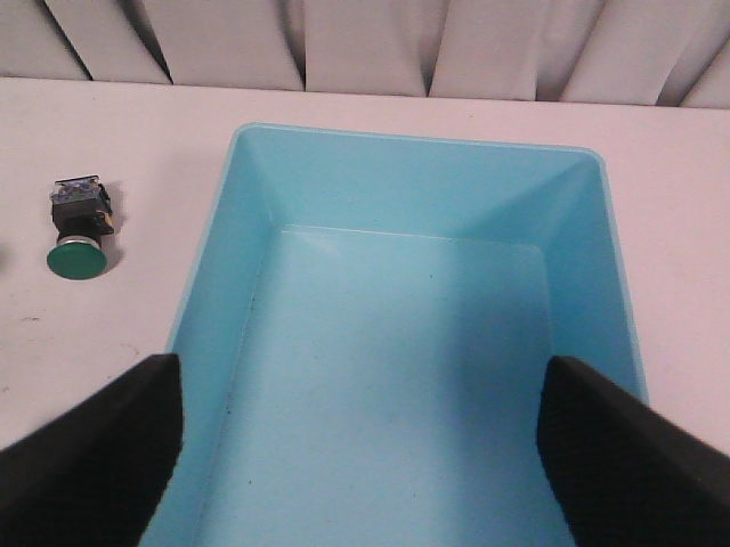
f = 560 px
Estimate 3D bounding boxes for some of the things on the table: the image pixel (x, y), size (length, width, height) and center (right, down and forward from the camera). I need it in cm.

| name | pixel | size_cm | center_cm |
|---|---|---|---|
| green push button switch | [79, 258] | [3.7, 1.3, 3.4] | [-21.0, -0.8, 41.6] |

